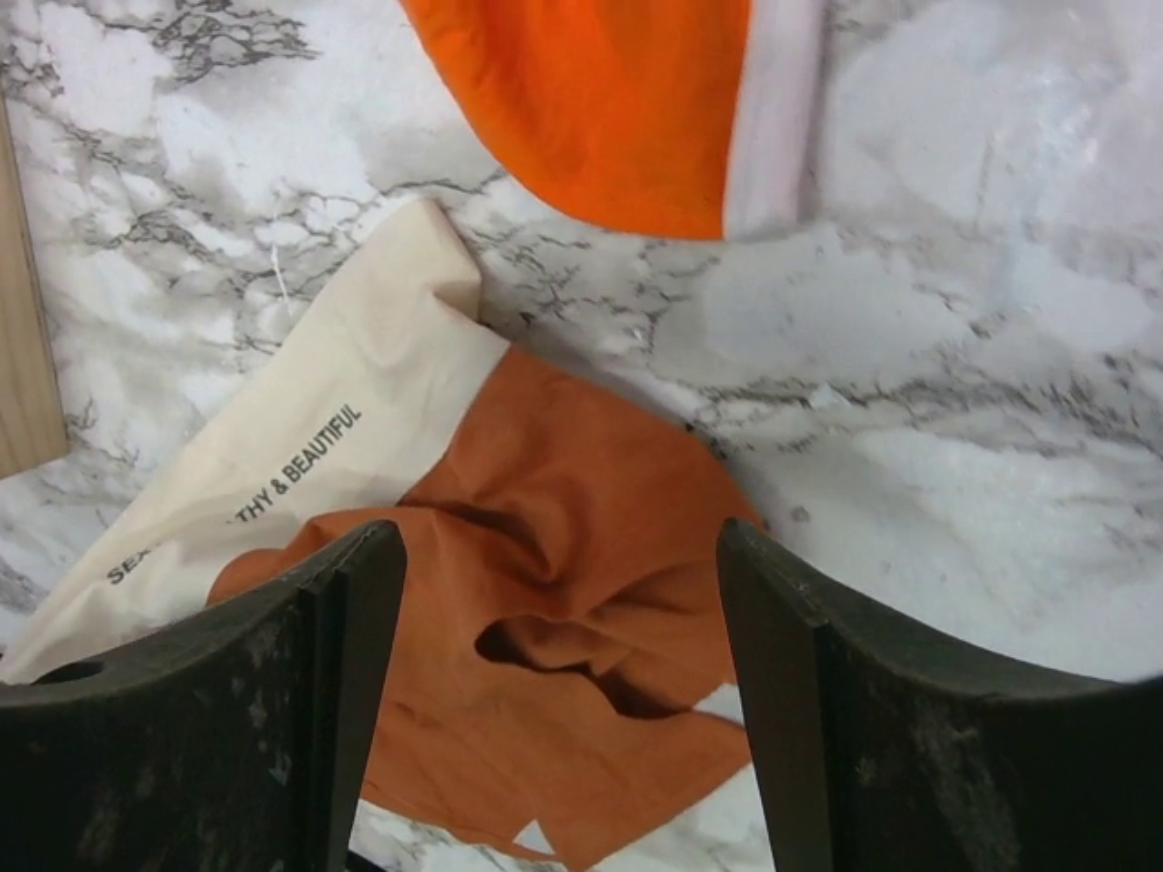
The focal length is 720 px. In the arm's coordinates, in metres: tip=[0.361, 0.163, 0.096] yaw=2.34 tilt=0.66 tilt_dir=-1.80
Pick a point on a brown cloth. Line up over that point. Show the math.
Brown cloth: at (564, 634)
Where the gripper would land: (663, 433)
Gap right in the image ≈ -0.030 m
Gap up in the image ≈ -0.071 m
Image right, in the arm's axes = (cos(yaw), sin(yaw)) = (cos(2.34), sin(2.34)) = (-0.696, 0.718)
Image up, in the arm's axes = (-sin(yaw), cos(yaw)) = (-0.718, -0.696)
Move = gap right * image right + gap up * image up = -0.030 * (-0.696, 0.718) + (-0.071) * (-0.718, -0.696) = (0.072, 0.028) m
Goal = tip + move = (0.361, 0.163) + (0.072, 0.028) = (0.433, 0.191) m
Length of the move = sqrt(0.072^2 + 0.028^2) = 0.077 m
Lined up before moving (within 0.02 m)? 0.077 >= 0.02, so no
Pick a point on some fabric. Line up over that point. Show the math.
Fabric: at (651, 117)
Where the gripper would land: (663, 433)
Gap right in the image ≈ -0.001 m
Gap up in the image ≈ 0.086 m
Image right, in the arm's axes = (cos(yaw), sin(yaw)) = (cos(2.34), sin(2.34)) = (-0.696, 0.718)
Image up, in the arm's axes = (-sin(yaw), cos(yaw)) = (-0.718, -0.696)
Move = gap right * image right + gap up * image up = -0.001 * (-0.696, 0.718) + 0.086 * (-0.718, -0.696) = (-0.061, -0.061) m
Goal = tip + move = (0.361, 0.163) + (-0.061, -0.061) = (0.300, 0.102) m
Length of the move = sqrt((-0.061)^2 + (-0.061)^2) = 0.086 m
Lined up before moving (within 0.02 m)? 0.086 >= 0.02, so no
